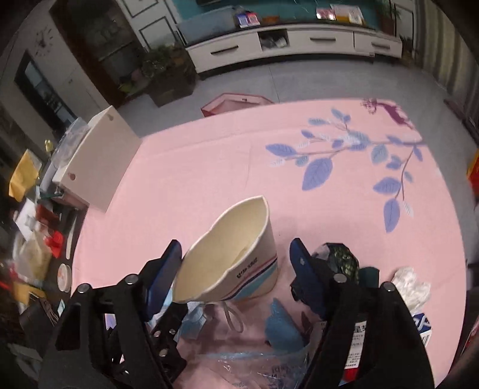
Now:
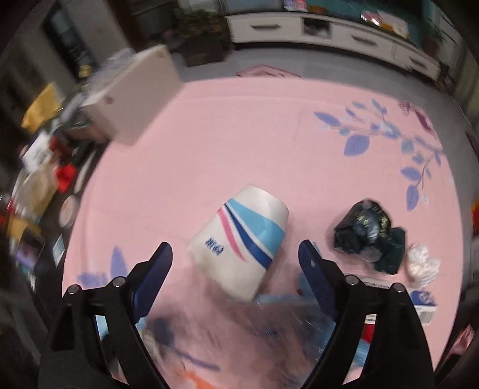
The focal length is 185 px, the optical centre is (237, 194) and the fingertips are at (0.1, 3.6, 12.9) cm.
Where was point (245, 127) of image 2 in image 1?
[196, 180]
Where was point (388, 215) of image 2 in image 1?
[354, 257]
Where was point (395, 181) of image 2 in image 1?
[369, 202]
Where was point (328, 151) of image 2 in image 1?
[284, 189]
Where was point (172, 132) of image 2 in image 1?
[135, 195]
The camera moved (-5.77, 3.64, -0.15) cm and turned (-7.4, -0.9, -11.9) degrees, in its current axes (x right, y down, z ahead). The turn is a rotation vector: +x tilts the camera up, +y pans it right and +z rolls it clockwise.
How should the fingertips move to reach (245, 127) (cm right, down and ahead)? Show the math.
Same point in image 1: (196, 180)
Lens distortion: small
With the camera's turn undone = (196, 180) rotated by (7.4, 0.9, 11.9) degrees = (205, 148)
Disparity in x = 205 - 245 = -40 px
Pixels from centre = 205 - 237 = -32 px
Depth = (focal length * move right - pixels from centre * move ahead) / disparity = (185 * (-5.77) - (-32) * (-0.15)) / (-40) = (-1067.45 - 4.8) / (-40) = -1072.25 / (-40) = 26.8 cm
Right of the camera ≈ 1.1 cm
Down from the camera ≈ -10.3 cm
From the fingertips = (right, down, depth) - fingertips = (1.1, -10.3, 26.8) - (0.1, 3.6, 12.9) = (1.0, -13.9, 13.9) cm
If I closed now, would that point be between the fingertips? no
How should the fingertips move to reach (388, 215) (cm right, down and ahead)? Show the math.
Same point in image 1: (354, 257)
Lens distortion: too large to triangulate
Depth by eye ≈ 13.3 cm
Right of the camera ≈ 14.5 cm
Down from the camera ≈ 2.1 cm
From the fingertips = (right, down, depth) - fingertips = (14.5, 2.1, 13.3) - (0.1, 3.6, 12.9) = (14.4, -1.5, 0.4) cm
If I closed now, would that point be between the fingertips? no
